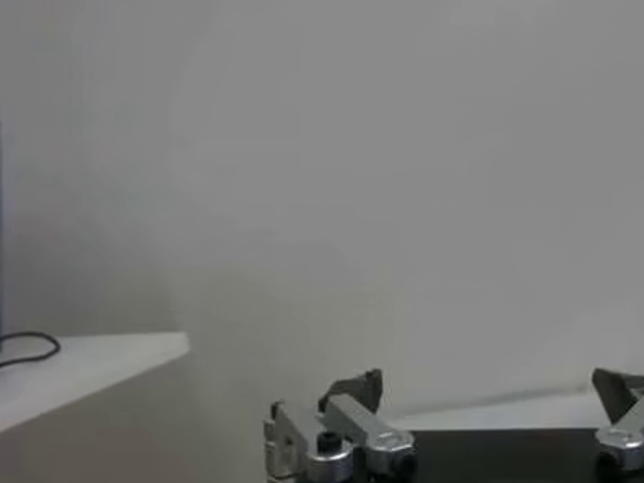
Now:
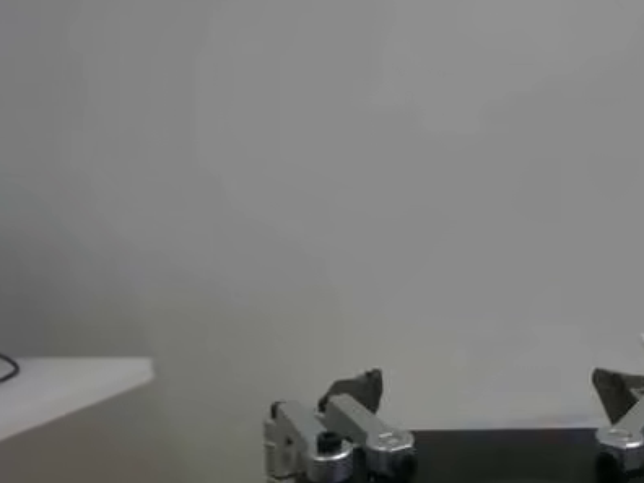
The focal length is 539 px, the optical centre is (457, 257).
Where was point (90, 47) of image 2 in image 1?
[106, 30]
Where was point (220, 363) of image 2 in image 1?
[248, 338]
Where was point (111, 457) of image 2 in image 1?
[148, 432]
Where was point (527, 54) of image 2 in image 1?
[543, 18]
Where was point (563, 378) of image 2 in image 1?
[586, 342]
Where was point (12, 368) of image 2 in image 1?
[53, 346]
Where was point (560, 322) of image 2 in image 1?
[582, 288]
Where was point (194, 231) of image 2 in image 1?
[217, 210]
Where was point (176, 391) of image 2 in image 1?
[207, 366]
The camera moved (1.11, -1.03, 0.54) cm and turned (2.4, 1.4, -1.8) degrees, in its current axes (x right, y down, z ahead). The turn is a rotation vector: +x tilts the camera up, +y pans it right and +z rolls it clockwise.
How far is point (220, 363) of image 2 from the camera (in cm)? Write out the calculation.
Match in image 1: (248, 338)
Lens distortion: small
Without the rotation = (248, 338) rotated by (-2.4, -1.4, 1.8) degrees = (228, 355)
Disparity in x = 228 − 220 = 8 px, too small to triangulate
Depth by eye ≈ 76.8 cm
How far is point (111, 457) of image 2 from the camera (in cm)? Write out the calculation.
Match in image 1: (148, 432)
Lens distortion: small
Without the rotation = (148, 432) rotated by (-2.4, -1.4, 1.8) degrees = (120, 450)
Disparity in x = 120 − 111 = 9 px, too small to triangulate
Depth by eye ≈ 80.8 cm
